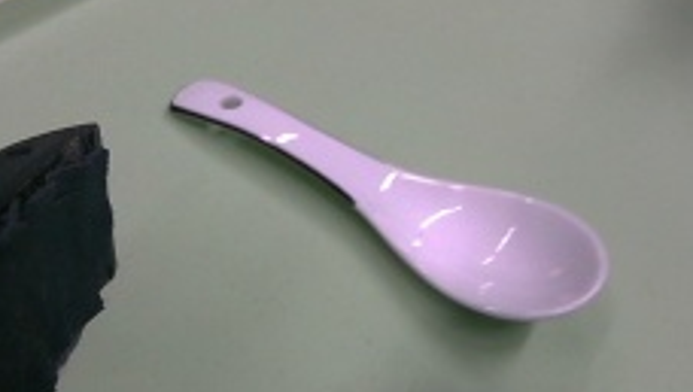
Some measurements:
Input: Distance from the spot at pixel 308,265 to the spoon seen at 439,229?
Output: 1.5 inches.
Input: Tell me: the spot at pixel 351,132 or the spoon seen at 439,229, which is nearer the camera?
Output: The spoon seen at 439,229.
Input: Can you tell how far the spot at pixel 411,205 is from the camera?
Output: 7.4 inches.
Input: Guess how far the spot at pixel 308,265 is from the lens.
Output: 7.2 inches.
Input: Tell me if the spot at pixel 220,271 is nearer to the camera than 4 inches. (yes/no)
Output: No.
Input: Is the spot at pixel 159,262 at a shallower depth than the spot at pixel 566,189? (yes/no)
Output: Yes.
Input: Say the depth of the spot at pixel 436,296.
Output: 7.2 inches.
